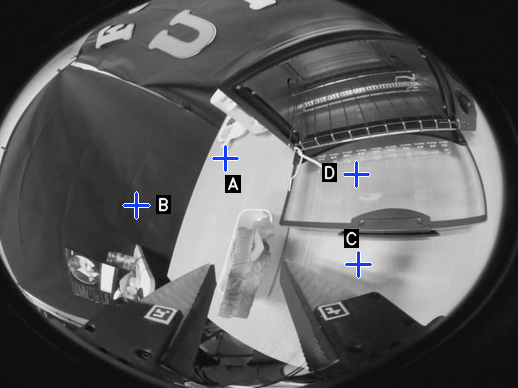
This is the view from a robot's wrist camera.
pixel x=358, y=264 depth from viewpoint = 172 millimeters
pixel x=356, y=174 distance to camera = 222 millimeters
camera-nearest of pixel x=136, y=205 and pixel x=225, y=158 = Pixel x=225, y=158
